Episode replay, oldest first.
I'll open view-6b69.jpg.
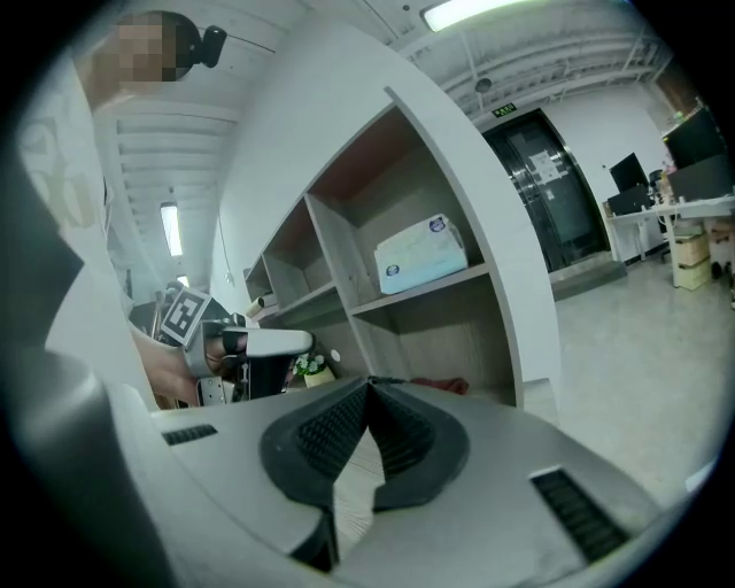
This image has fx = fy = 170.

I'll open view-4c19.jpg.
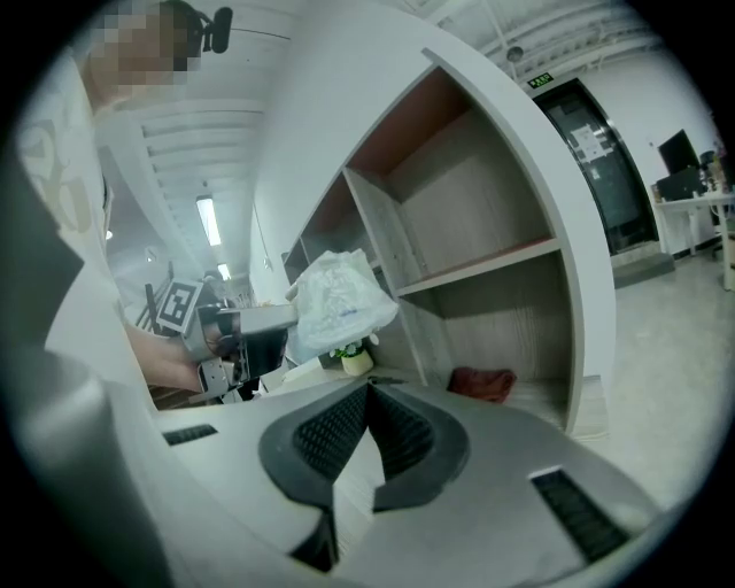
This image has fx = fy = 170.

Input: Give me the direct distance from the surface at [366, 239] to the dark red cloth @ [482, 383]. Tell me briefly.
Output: Just about 476 millimetres.
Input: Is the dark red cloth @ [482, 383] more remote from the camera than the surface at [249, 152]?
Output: no
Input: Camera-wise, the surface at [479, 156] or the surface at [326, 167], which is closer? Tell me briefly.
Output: The surface at [479, 156] is the nearer one.
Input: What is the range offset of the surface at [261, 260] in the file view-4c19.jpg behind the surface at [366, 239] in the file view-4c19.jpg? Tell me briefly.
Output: Depth difference is 1496 millimetres.
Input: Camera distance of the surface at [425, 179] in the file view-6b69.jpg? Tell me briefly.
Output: The depth is 311 millimetres.
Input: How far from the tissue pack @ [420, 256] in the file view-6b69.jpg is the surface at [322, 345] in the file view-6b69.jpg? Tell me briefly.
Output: The distance is about 566 millimetres.
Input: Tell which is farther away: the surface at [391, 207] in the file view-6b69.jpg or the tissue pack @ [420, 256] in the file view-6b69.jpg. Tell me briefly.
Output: The surface at [391, 207] in the file view-6b69.jpg, I'd say.
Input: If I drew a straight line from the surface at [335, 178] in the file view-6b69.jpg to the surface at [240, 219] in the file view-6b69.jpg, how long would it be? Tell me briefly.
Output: My estimate is 1115 millimetres.
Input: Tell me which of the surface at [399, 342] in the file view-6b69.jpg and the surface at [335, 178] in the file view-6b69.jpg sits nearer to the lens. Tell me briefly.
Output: The surface at [335, 178] in the file view-6b69.jpg.
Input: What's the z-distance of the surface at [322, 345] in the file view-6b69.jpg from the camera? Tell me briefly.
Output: It's roughly 670 millimetres from the lens.
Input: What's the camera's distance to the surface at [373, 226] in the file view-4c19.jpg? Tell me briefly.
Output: That's 313 millimetres.
